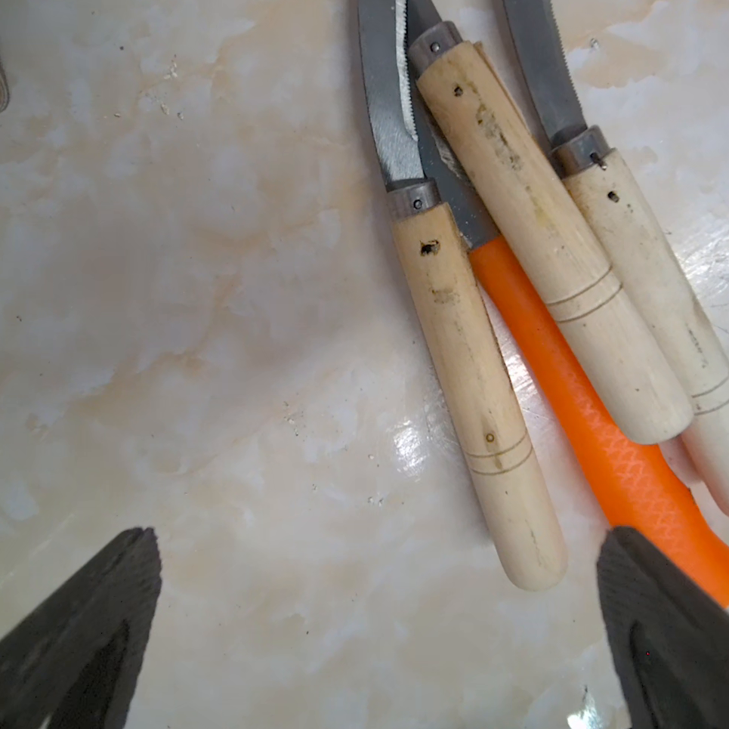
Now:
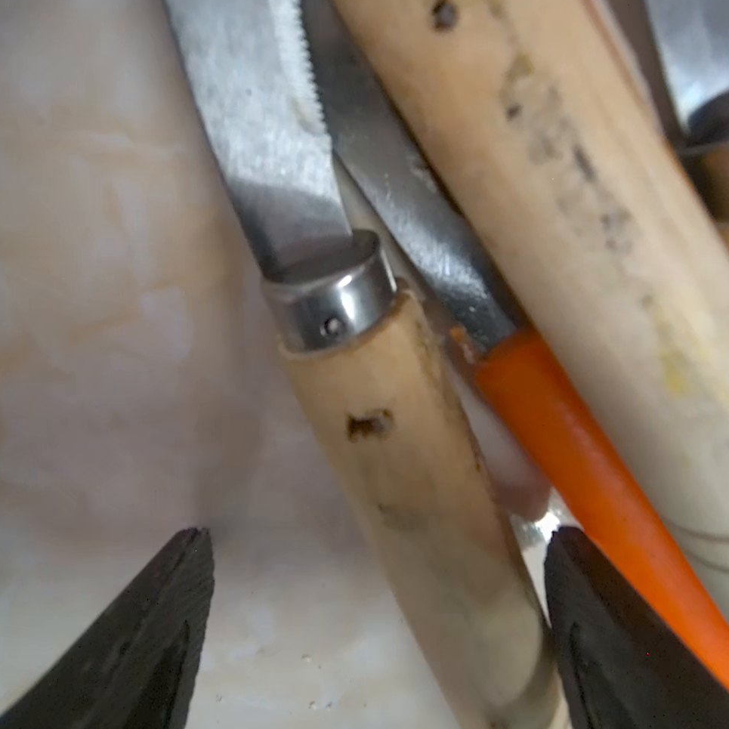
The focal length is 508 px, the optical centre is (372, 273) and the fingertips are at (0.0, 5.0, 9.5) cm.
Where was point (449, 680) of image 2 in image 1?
[462, 404]
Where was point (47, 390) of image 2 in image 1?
[265, 259]
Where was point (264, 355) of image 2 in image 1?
[374, 243]
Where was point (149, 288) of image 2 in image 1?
[324, 208]
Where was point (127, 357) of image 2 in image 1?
[307, 243]
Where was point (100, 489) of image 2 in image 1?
[276, 321]
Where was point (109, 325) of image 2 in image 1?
[302, 226]
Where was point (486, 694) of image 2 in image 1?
[482, 411]
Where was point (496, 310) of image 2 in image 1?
[479, 221]
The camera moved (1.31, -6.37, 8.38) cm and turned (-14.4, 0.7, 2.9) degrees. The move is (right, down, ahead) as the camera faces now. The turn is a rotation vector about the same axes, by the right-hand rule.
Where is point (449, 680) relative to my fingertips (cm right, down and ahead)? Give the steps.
In image 1: (462, 404)
Lens distortion: small
Corrected for the turn = (462, 404) rotated by (14.4, -0.7, -2.9) degrees = (456, 269)
Parallax in y = 269 - 680 = -411 px
Pixels from centre = 269 - 273 = -4 px
Depth = (focal length * move down - pixels from centre * move ahead) / parallax = (508 * (-6.37) - (-4) * 8.38) / (-411) = (-3235.96 - (-33.52)) / (-411) = -3202.44 / (-411) = 7.8 cm
Right of the camera ≈ 1.2 cm
Down from the camera ≈ 5.9 cm
Offset = (right, down, depth) - fingertips = (1.2, 5.9, 7.8) - (0.0, 5.0, 9.5) = (1.2, 0.9, -1.7) cm
If I closed now, would that point be between the fingertips? yes
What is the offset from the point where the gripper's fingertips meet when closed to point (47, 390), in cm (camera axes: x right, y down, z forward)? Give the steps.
In image 1: (265, 259)
Lens distortion: small
Corrected for the turn = (265, 259) rotated by (14.4, -0.7, -2.9) degrees = (250, 133)
Parallax in y = 133 - 390 = -257 px
Pixels from centre = 133 - 273 = -140 px
Depth = (focal length * move down - pixels from centre * move ahead) / parallax = (508 * (-6.37) - (-140) * 8.38) / (-257) = (-3235.96 - (-1173.2)) / (-257) = -2062.76 / (-257) = 8.0 cm
Right of the camera ≈ -5.2 cm
Down from the camera ≈ 1.7 cm
Offset = (right, down, depth) - fingertips = (-5.2, 1.7, 8.0) - (0.0, 5.0, 9.5) = (-5.2, -3.3, -1.5) cm
If I closed now, would that point be between the fingertips? no
